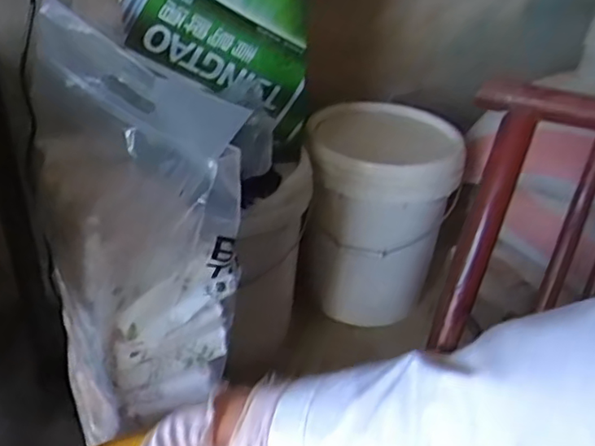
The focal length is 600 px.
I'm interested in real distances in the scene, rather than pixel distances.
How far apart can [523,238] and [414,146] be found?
1.159 ft

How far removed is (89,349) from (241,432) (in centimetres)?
48.0

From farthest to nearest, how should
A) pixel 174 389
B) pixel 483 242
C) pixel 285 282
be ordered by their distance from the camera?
pixel 285 282, pixel 174 389, pixel 483 242

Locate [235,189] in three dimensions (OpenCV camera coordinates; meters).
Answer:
(-0.063, -0.035, 0.617)

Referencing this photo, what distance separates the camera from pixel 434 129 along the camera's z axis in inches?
51.11

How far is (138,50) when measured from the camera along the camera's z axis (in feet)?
2.956

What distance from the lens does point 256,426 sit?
0.927 ft

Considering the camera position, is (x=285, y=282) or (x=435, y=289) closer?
(x=285, y=282)

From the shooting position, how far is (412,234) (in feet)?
3.664

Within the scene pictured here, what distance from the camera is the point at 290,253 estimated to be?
1.083 meters

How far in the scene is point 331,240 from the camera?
1.164 m

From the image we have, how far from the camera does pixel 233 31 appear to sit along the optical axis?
94.4 cm

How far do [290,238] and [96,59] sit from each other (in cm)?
45.1

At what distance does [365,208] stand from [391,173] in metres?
0.085

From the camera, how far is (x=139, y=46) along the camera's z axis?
912mm

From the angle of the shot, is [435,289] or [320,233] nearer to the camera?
[320,233]

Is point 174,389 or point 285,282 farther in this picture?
point 285,282

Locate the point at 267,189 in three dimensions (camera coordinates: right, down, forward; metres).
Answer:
(-0.047, -0.052, 0.931)

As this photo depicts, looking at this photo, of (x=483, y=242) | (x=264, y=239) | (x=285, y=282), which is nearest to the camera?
(x=483, y=242)

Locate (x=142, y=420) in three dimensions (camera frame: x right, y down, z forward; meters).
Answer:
(-0.186, 0.237, 0.725)

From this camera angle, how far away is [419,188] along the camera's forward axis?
1.060 meters

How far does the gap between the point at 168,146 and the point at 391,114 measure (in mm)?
717

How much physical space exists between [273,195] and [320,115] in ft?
1.157
